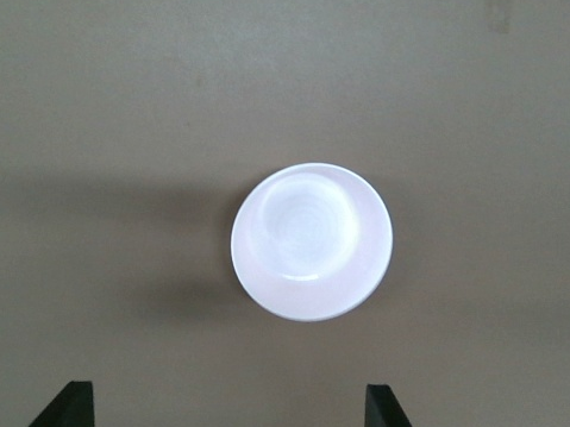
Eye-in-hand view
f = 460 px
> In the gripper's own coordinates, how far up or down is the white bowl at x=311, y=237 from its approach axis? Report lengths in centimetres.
Target offset 2.7 centimeters up.
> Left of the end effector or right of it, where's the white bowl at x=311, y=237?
Right, judging by the image.
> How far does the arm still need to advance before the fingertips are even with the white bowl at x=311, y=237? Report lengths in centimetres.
Still 21.9 centimeters.
